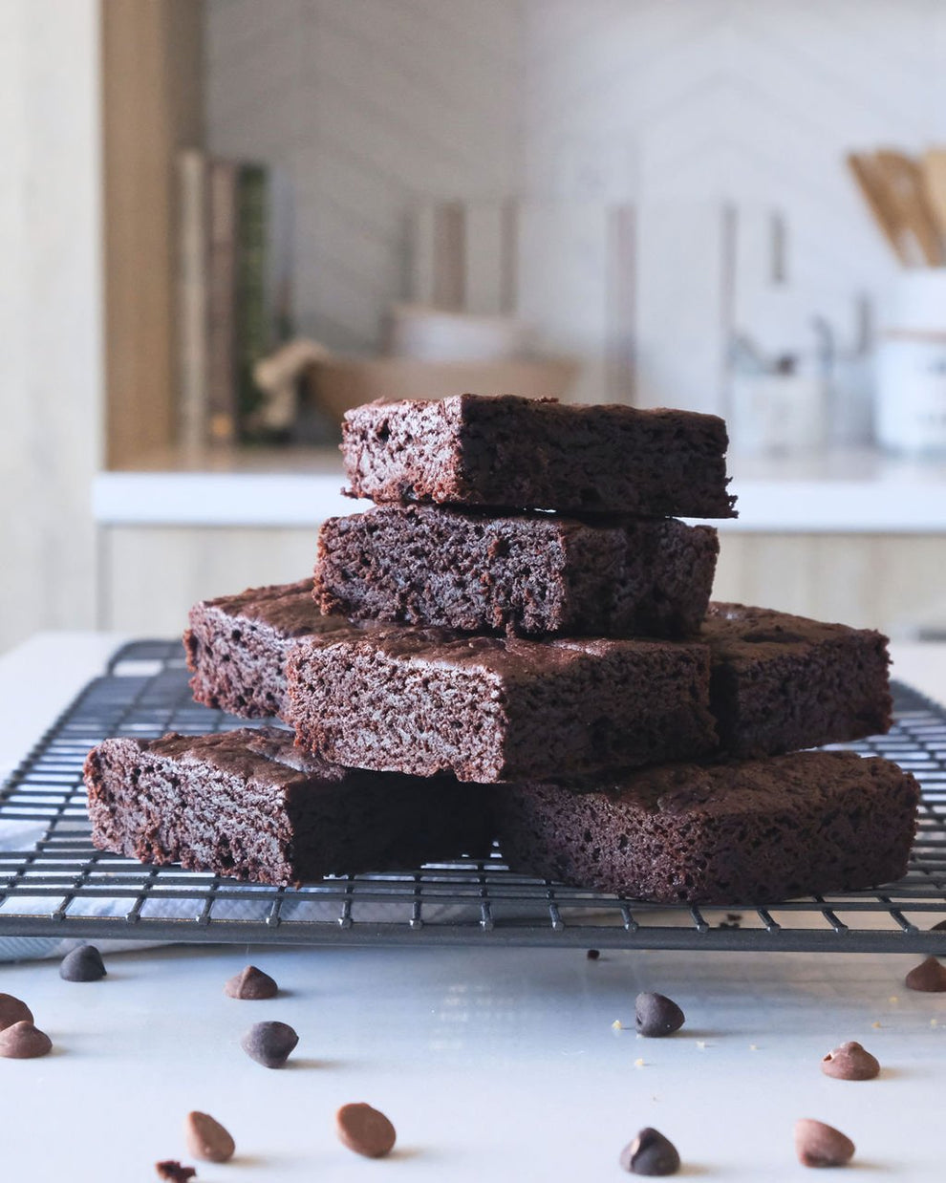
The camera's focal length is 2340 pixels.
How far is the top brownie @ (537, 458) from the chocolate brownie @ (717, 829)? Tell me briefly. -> About 8.7 centimetres.
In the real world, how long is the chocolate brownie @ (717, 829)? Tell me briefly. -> Roughly 7.8 centimetres at its longest.
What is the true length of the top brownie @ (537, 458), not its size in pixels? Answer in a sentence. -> That's around 7.8 centimetres.
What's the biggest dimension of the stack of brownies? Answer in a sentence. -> I'd say 15.3 centimetres.
